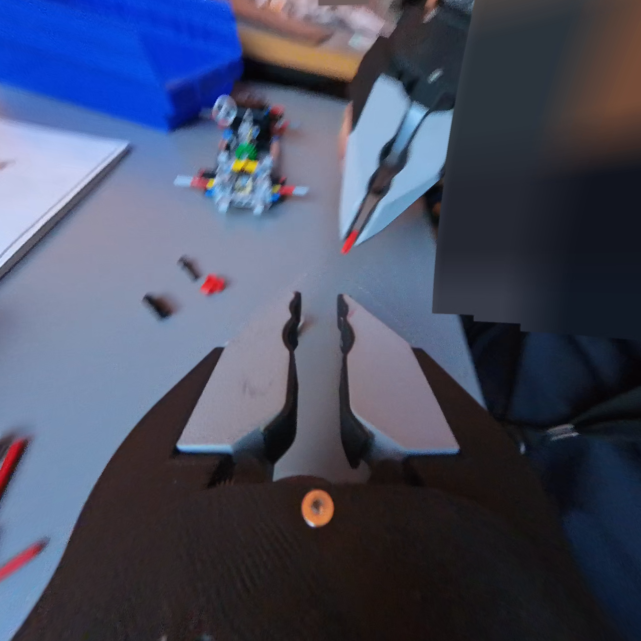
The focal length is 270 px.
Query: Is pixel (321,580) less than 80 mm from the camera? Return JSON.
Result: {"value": true}
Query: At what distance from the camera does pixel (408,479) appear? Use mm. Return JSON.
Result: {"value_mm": 63}
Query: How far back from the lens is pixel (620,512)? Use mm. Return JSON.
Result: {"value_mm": 155}
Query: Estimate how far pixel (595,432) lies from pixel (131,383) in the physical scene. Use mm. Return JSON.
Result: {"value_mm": 299}
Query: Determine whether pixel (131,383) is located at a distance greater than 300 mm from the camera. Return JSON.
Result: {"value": false}
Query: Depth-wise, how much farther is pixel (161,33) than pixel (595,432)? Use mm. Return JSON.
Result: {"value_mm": 249}
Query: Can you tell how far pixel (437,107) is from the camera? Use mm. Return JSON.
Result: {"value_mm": 176}
